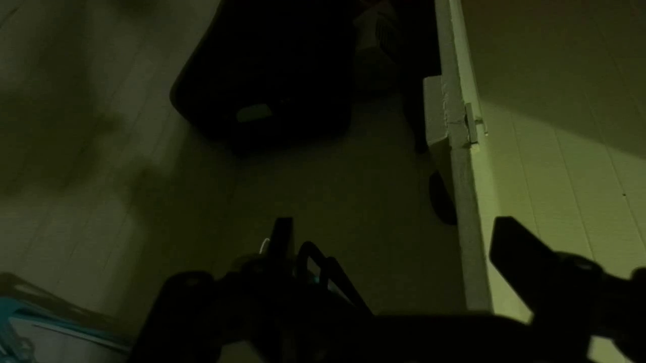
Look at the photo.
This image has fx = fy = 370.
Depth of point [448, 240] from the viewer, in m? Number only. 0.867
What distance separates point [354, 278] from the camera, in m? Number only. 0.932
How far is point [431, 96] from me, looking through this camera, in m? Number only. 0.367
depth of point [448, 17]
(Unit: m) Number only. 0.411
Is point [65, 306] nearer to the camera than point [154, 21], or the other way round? point [65, 306]
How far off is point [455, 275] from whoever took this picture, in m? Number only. 0.821
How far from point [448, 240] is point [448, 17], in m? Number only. 0.577
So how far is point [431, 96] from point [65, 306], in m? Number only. 0.860
